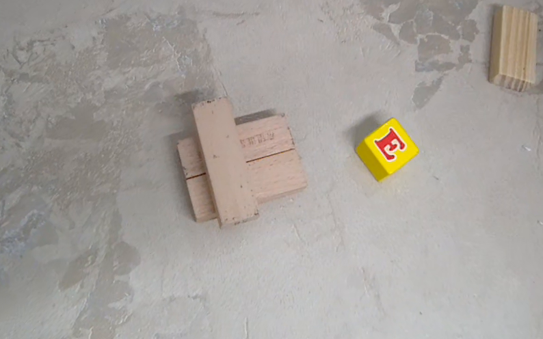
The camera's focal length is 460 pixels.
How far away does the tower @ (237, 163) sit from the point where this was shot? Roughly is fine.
Looks like 0.28 meters.
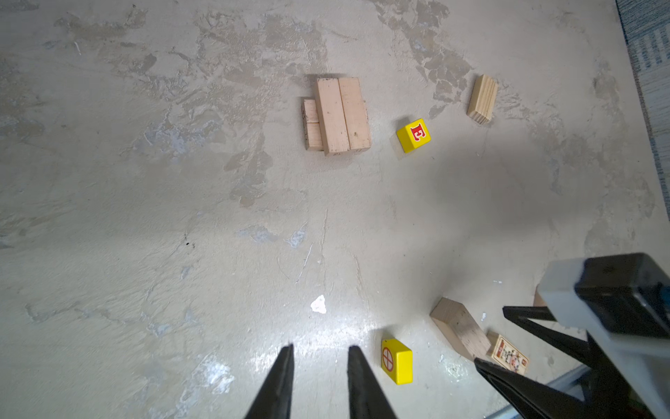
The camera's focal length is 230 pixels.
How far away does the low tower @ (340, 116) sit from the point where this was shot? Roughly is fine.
Looks like 0.25 meters.
